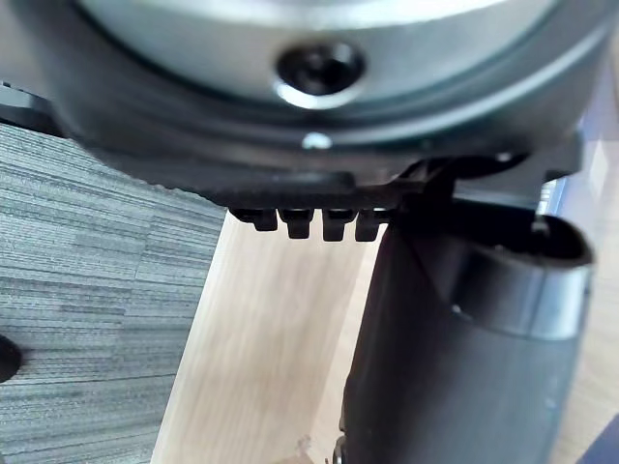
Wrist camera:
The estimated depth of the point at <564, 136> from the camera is 5.7 centimetres.
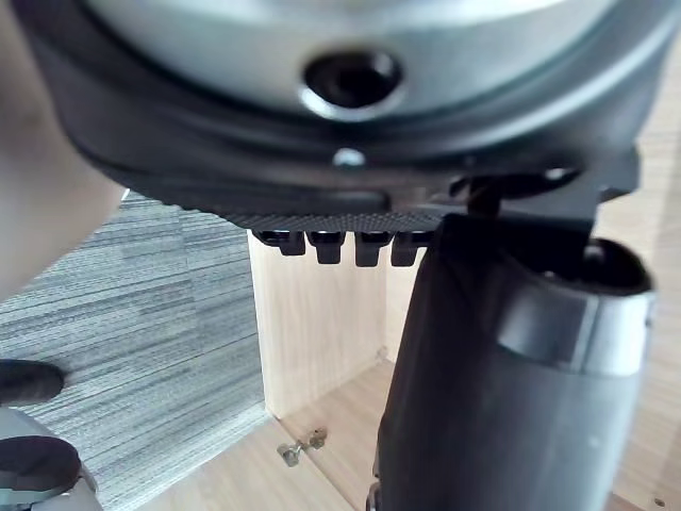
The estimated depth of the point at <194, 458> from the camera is 69.0 centimetres.
